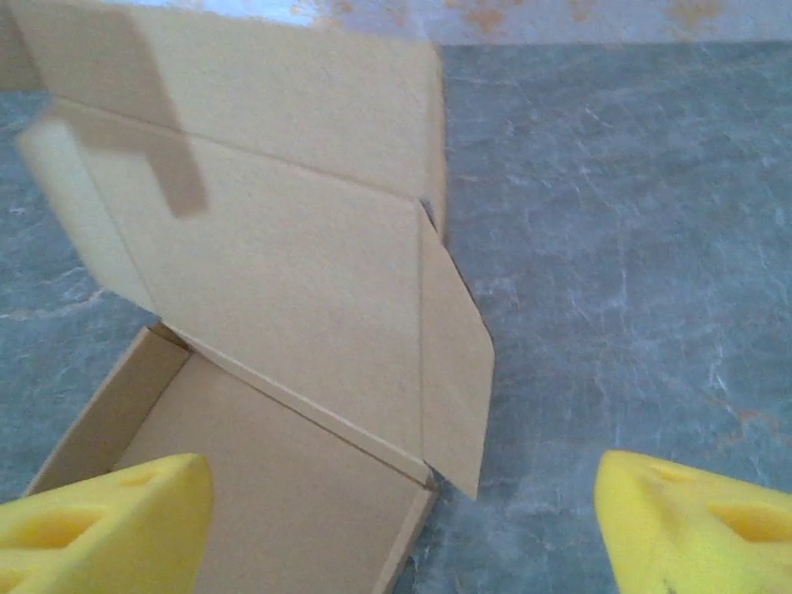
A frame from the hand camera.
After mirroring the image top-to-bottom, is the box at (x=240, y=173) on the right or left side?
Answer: left
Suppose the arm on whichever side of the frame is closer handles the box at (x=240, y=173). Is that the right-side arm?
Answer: no
